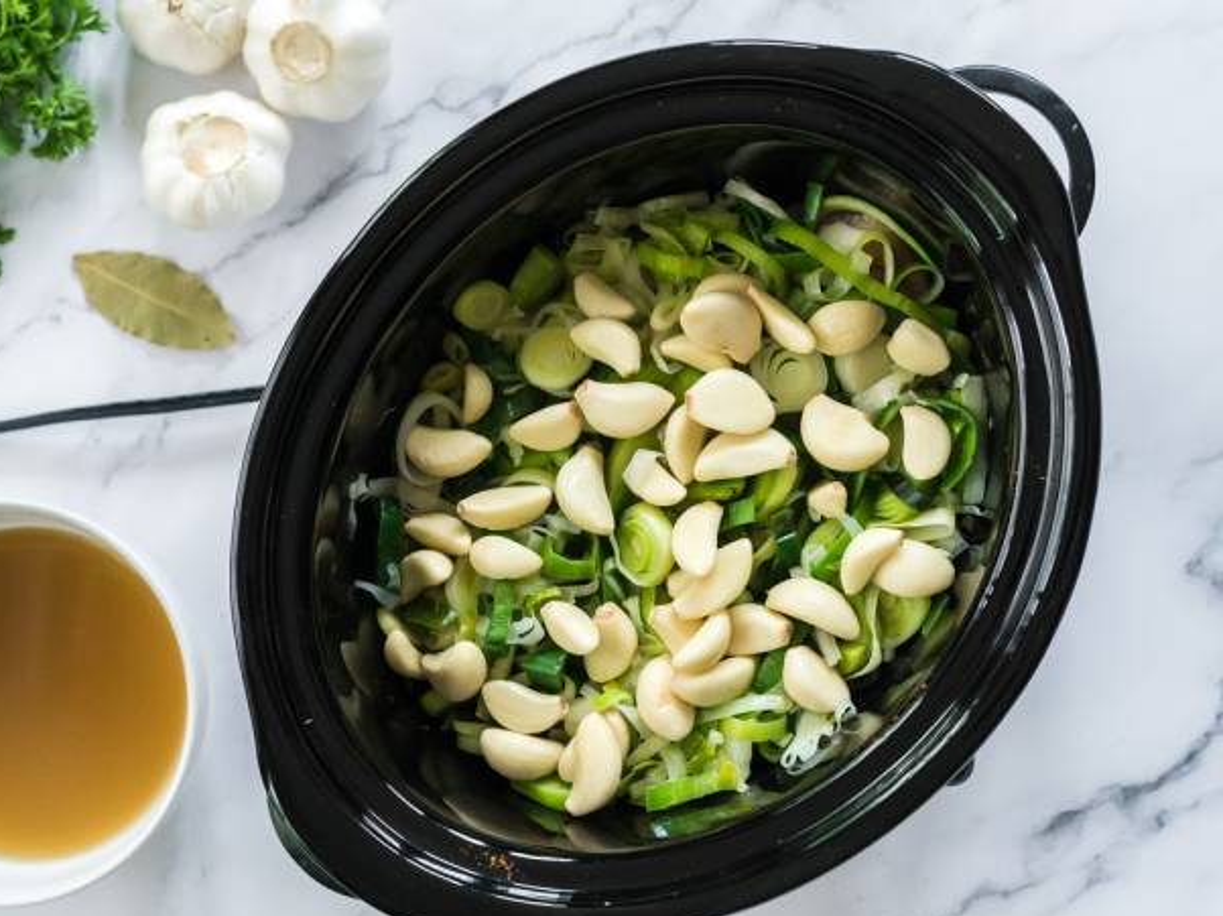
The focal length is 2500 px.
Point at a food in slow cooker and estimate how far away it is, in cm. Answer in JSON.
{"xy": [681, 498], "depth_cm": 83.2}
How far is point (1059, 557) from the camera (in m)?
0.771
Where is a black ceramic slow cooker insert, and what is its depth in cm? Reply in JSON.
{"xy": [387, 342], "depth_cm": 81.5}
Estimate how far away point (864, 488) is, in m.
0.829
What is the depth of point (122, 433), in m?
0.920
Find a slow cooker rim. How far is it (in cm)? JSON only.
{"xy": [362, 240], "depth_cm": 79.3}
